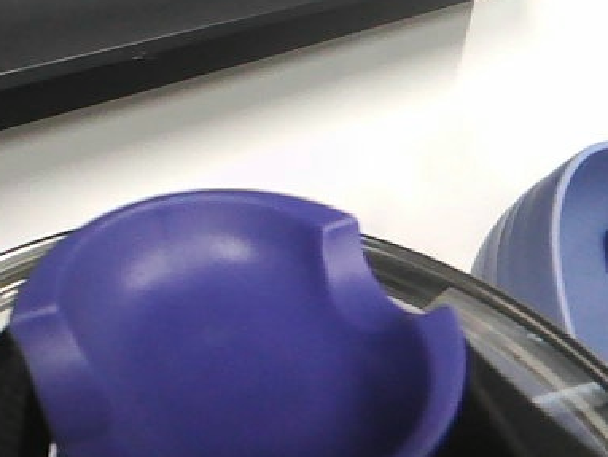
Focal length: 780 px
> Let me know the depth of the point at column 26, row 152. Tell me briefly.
The depth is 0.347 meters.
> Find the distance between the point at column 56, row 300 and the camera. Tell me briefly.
About 0.108 meters from the camera.
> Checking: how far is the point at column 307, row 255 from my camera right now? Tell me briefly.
The depth is 0.125 meters.
